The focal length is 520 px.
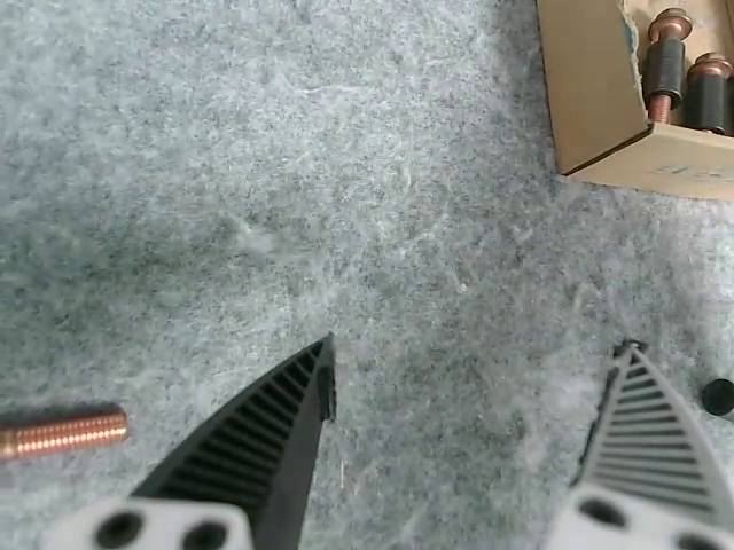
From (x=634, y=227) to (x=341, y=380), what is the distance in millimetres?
169

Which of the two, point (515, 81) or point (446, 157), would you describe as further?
point (515, 81)

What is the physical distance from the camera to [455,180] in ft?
0.728

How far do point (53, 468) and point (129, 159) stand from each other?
97 mm

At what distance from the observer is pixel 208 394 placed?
16.6 cm

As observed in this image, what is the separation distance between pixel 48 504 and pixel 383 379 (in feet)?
0.356

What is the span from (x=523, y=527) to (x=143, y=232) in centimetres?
17.3

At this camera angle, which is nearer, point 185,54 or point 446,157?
point 185,54

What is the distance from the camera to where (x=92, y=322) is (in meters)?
0.159

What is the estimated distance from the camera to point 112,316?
161 millimetres

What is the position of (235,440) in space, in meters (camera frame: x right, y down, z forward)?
(-0.024, 0.030, 0.094)

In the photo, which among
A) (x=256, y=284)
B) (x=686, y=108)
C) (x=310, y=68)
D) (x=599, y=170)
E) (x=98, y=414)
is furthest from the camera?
(x=686, y=108)

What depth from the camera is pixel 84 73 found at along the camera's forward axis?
0.173 metres

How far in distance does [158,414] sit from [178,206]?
0.068 m

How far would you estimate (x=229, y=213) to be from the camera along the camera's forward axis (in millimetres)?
182

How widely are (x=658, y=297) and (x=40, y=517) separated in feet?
0.858

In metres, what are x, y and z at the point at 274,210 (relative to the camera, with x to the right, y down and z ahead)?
(-0.034, -0.024, 0.188)

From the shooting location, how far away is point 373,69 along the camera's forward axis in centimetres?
21.9

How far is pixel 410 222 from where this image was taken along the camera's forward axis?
0.685 ft

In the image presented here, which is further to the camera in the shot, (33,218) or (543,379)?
(543,379)

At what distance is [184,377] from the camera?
0.165m

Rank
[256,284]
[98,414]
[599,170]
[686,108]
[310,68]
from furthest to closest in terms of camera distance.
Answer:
[686,108]
[599,170]
[310,68]
[256,284]
[98,414]

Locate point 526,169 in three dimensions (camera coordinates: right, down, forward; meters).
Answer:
(0.073, -0.049, 0.239)
